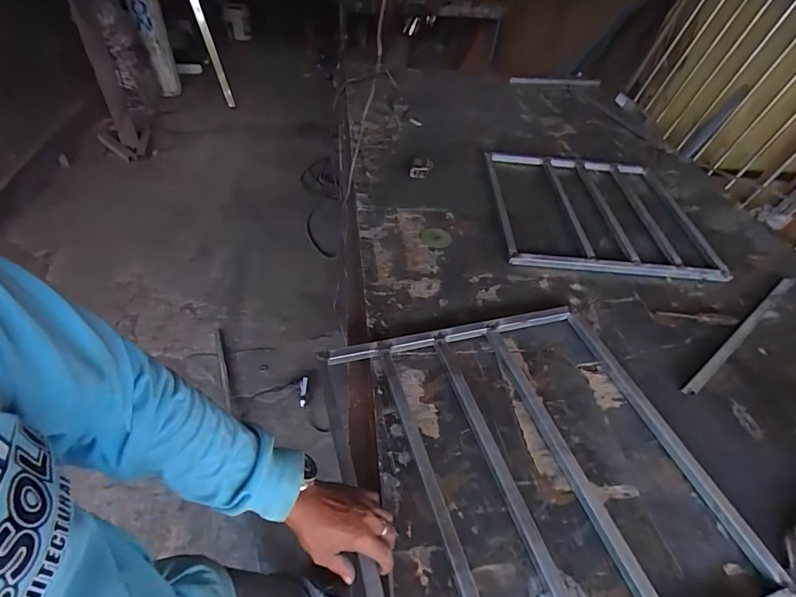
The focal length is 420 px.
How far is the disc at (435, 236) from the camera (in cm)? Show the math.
Opposite edges: (419, 238), (451, 238)
Real span ≈ 8.0 cm
Span in the image = 451 - 419 = 32 px
Distance = focal length · real span / span in the image = 420 · 8.0 / 32 = 105.0 cm
